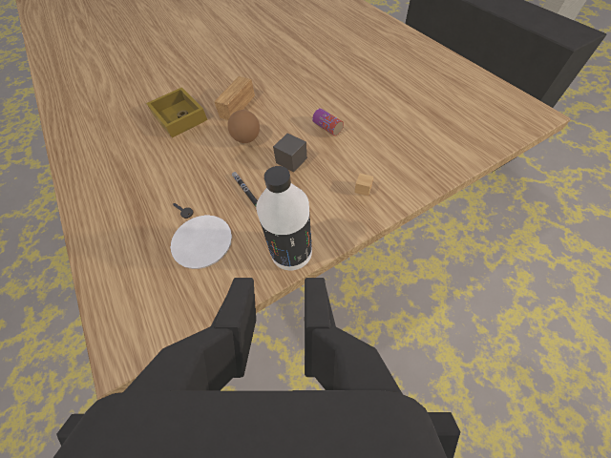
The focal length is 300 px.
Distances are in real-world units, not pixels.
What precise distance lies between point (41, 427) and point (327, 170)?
133.0cm

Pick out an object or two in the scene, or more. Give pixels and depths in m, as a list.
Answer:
- cube (290, 152): 0.563 m
- coaster (200, 241): 0.518 m
- battery (327, 121): 0.627 m
- bottle (284, 219): 0.372 m
- key (184, 212): 0.554 m
- ball (243, 126): 0.596 m

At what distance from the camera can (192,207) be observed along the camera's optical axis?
0.563 m

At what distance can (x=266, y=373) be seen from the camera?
110.8 cm

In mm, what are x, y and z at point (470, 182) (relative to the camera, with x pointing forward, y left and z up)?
(584, -316, 89)

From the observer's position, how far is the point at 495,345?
111.8 centimetres

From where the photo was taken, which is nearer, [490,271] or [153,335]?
[153,335]

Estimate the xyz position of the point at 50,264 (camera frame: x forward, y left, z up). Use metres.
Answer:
(1.396, 1.171, -0.164)

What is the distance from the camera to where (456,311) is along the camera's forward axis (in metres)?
1.191

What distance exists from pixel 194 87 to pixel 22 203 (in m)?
1.486

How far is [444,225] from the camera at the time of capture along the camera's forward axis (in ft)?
4.593

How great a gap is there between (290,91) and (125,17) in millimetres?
703

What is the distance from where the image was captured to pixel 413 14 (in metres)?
1.503

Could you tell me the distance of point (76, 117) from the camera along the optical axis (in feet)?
2.374

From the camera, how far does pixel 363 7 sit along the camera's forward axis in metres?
0.947

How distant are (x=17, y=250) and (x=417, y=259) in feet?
6.095

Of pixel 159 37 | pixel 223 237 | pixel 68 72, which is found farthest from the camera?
pixel 159 37

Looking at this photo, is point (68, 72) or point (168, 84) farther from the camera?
point (68, 72)
